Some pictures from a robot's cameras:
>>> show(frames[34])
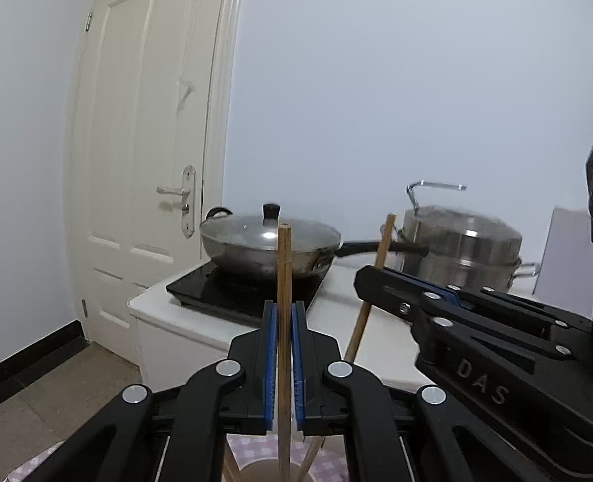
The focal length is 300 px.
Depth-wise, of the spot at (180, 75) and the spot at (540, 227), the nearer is the spot at (540, 227).
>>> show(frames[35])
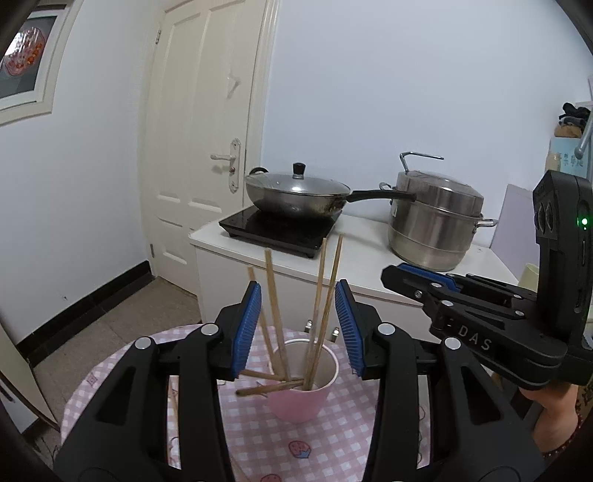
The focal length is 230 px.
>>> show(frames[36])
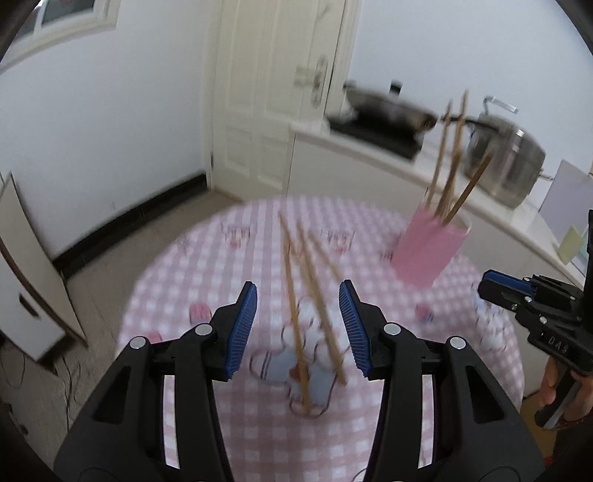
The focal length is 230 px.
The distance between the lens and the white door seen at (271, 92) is 108.0 cm.
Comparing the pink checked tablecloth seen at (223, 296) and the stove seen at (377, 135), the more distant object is the stove.
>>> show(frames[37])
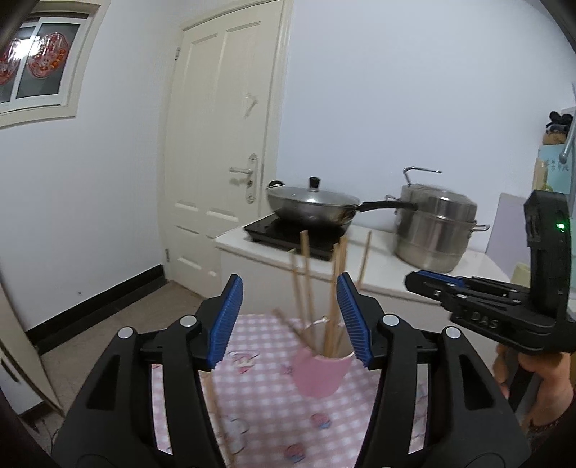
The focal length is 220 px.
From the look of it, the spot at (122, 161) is 111.8 cm from the camera.
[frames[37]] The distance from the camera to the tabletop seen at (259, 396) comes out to 25.7 cm.
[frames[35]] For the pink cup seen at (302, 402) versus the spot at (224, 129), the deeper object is the spot at (224, 129).
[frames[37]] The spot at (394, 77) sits 73.6 cm from the camera.
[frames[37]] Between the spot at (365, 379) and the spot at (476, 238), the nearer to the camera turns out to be the spot at (365, 379).
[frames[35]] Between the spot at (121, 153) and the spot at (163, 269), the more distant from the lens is the spot at (163, 269).
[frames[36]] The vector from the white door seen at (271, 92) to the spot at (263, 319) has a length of 119.3 cm.
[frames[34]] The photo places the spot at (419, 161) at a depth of 78.6 cm.
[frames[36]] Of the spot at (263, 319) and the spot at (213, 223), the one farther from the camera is the spot at (213, 223).
